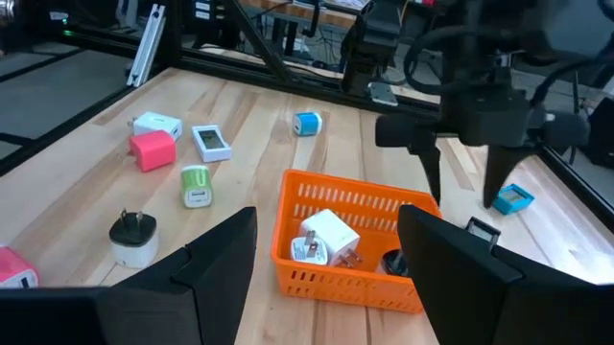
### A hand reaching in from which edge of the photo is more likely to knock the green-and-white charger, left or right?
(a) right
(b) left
b

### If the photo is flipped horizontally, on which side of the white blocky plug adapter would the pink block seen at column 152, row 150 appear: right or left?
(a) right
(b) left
a

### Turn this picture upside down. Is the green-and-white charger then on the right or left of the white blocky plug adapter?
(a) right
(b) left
a

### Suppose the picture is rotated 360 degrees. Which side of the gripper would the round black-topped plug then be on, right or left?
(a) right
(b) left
b

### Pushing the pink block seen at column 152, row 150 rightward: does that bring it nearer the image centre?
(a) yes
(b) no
a

